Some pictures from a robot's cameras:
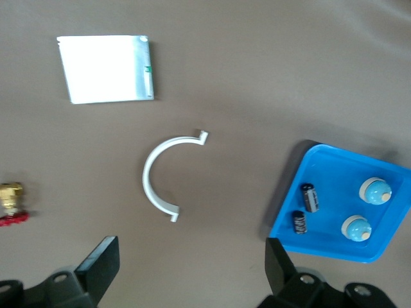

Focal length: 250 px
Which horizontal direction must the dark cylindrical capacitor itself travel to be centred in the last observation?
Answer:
Left.
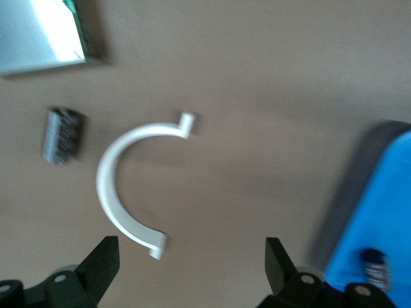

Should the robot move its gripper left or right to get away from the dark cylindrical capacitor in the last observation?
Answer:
Right.
